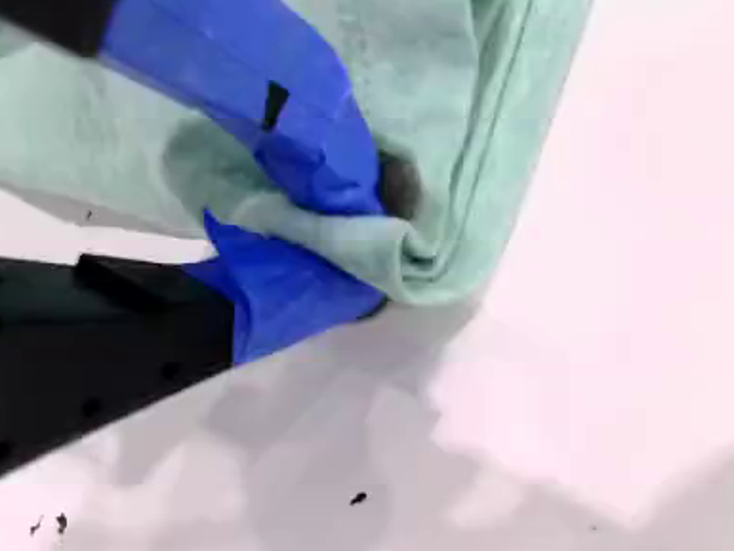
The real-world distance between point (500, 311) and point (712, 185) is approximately 0.04 m.
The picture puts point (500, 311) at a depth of 0.12 m.
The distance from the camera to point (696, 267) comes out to 0.10 m.
